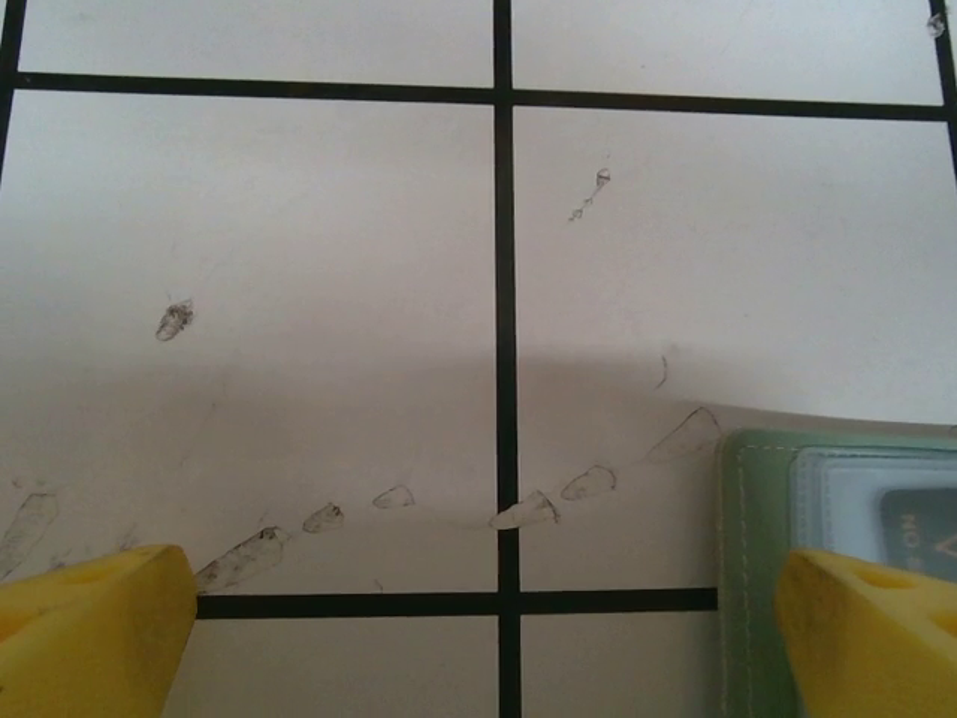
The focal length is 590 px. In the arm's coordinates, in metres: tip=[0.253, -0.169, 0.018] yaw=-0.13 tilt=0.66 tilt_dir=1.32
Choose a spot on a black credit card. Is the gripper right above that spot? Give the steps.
Black credit card: pixel (918, 516)
Going straight down, the gripper lands at: (477, 566)
Offset right in the image ≈ 0.081 m
Offset up in the image ≈ 0.009 m
Image right, in the arm's axes = (cos(yaw), sin(yaw)) = (cos(-0.13), sin(-0.13)) = (0.992, -0.130)
Image up, in the arm's axes = (-sin(yaw), cos(yaw)) = (0.130, 0.992)
Move = offset right * image right + offset up * image up = 0.081 * (0.992, -0.130) + 0.009 * (0.130, 0.992) = (0.082, -0.002) m
New position = tip + move = (0.253, -0.169) + (0.082, -0.002) = (0.335, -0.171) m
Distance to move = sqrt(0.082^2 + (-0.002)^2) = 0.082 m
Lined up (within 0.02 m)? 0.082 >= 0.02, so no
